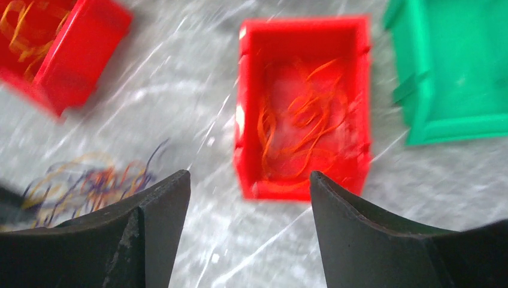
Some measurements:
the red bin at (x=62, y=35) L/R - Left
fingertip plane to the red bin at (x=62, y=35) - 19.0 cm
